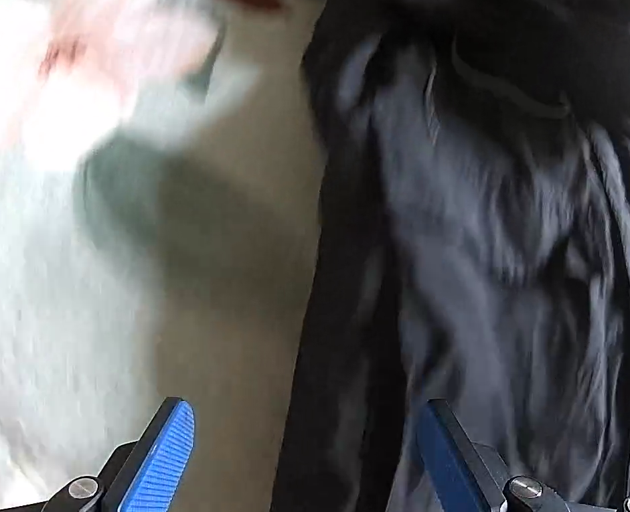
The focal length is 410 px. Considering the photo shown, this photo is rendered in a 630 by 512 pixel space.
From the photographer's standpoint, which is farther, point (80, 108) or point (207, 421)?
point (80, 108)

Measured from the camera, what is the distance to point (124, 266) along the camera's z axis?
7.31 inches

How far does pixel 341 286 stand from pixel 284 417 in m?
0.068

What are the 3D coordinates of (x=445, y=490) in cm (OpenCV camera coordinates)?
(3.0, 5.3, 8.1)

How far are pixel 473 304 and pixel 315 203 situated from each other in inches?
3.65

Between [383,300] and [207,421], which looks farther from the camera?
[207,421]

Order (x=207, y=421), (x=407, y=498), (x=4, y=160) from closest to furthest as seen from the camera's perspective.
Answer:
(x=407, y=498) → (x=207, y=421) → (x=4, y=160)

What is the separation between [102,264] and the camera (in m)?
0.184

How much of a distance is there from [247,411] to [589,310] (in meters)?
0.197

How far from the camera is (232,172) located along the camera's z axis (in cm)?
21.2

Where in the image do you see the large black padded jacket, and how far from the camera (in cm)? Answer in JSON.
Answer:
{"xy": [532, 268], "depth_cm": 21.3}

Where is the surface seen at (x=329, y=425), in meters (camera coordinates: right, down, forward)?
(0.005, 0.059, 0.137)

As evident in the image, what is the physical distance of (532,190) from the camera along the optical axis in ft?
0.751

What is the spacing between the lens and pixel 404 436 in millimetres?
129

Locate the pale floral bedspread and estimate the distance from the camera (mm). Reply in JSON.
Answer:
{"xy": [3, 214], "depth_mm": 182}

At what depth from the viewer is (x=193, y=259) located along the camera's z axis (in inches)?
7.56

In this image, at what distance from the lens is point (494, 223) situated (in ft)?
0.707

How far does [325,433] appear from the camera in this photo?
0.137m

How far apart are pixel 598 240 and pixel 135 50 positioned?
1.063 feet
